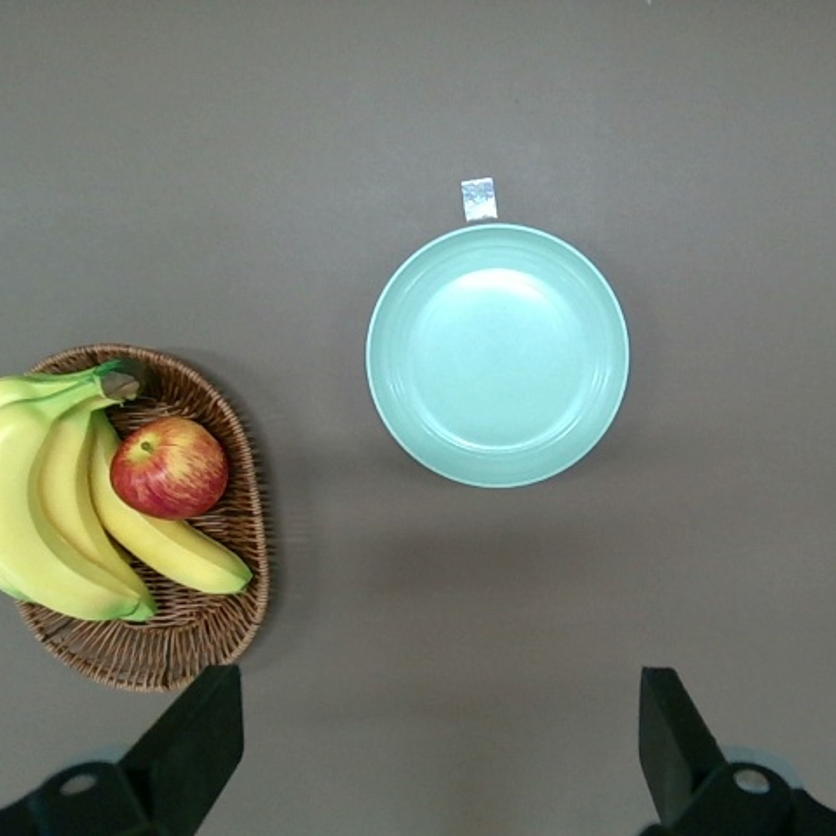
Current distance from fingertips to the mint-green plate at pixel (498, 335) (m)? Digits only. 0.385
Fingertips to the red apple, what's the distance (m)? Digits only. 0.383
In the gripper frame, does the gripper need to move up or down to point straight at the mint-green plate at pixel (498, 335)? up
